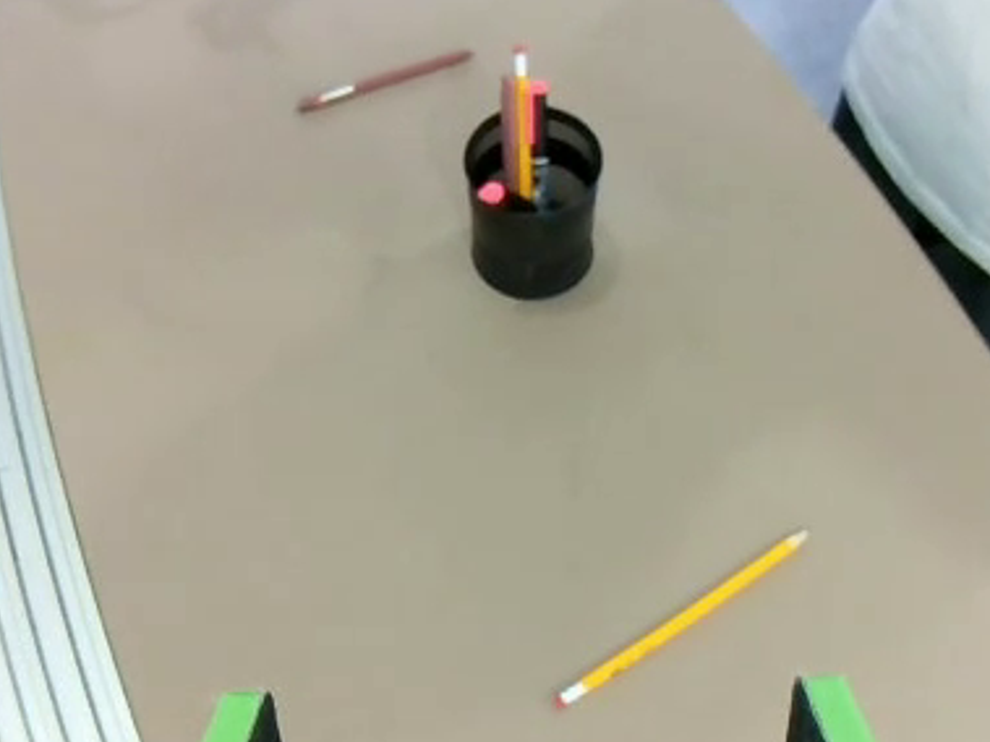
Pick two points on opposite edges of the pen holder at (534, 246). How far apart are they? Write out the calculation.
Actual size ≈ 7.2 cm
Opposite edges: (472, 211), (594, 200)
Size in the image = √((594 - 472)² + (211 - 200)²) = 122 px
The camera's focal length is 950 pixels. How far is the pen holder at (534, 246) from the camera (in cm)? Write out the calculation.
Distance = focal length · actual size / size in the image = 950 · 7.2 / 122 = 56.1 cm
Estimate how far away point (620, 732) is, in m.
0.517
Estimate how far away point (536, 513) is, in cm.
56.5
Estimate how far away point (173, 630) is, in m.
0.540
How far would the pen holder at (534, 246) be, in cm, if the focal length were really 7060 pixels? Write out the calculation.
Distance = focal length · actual size / size in the image = 7060 · 7.2 / 122 = 416.7 cm
